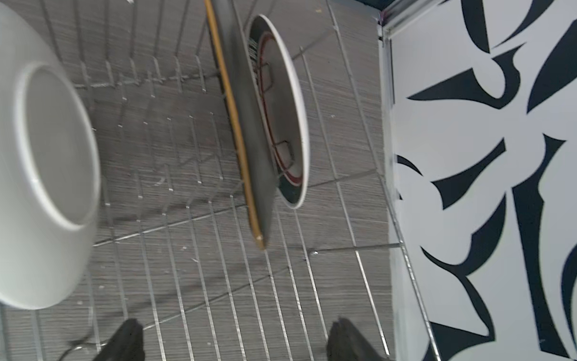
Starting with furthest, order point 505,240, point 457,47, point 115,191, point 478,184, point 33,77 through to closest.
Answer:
point 457,47
point 478,184
point 505,240
point 115,191
point 33,77

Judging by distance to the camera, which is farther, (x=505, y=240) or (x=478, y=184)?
(x=478, y=184)

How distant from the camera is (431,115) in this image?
0.54m

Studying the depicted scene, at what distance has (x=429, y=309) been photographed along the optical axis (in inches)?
20.10

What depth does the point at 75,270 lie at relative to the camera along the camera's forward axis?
0.694ft

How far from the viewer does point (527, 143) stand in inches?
16.61

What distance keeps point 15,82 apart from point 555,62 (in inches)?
20.53

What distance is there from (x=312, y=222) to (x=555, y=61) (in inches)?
12.72

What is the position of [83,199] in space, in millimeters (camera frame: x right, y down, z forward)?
(-155, 14, 224)

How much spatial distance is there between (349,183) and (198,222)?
22.4 centimetres

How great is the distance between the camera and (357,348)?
9.4 cm

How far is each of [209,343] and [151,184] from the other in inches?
6.66

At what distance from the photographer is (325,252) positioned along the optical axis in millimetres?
434

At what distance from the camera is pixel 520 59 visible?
17.15 inches

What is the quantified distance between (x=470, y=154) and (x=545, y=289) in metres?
0.16

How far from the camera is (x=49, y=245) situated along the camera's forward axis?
6.98 inches

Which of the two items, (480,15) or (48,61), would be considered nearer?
(48,61)

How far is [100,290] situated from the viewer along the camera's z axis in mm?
297

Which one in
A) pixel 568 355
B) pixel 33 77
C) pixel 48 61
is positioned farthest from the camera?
pixel 568 355

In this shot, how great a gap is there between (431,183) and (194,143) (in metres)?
0.36

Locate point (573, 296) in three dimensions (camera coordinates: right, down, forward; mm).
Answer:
(277, 104, 378)

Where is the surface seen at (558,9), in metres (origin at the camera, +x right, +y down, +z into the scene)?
(0.303, -0.186, 0.406)

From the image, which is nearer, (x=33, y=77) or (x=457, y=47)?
(x=33, y=77)
